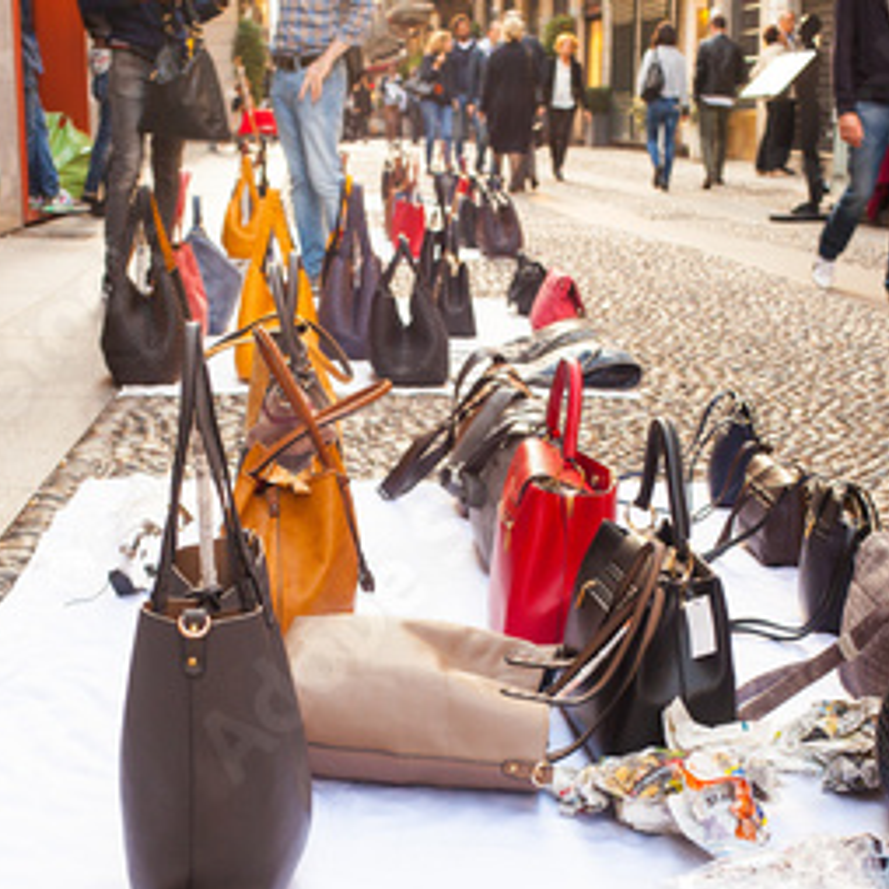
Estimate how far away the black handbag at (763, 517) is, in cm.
357.4
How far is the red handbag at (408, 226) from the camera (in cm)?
814.1
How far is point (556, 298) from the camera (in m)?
6.672
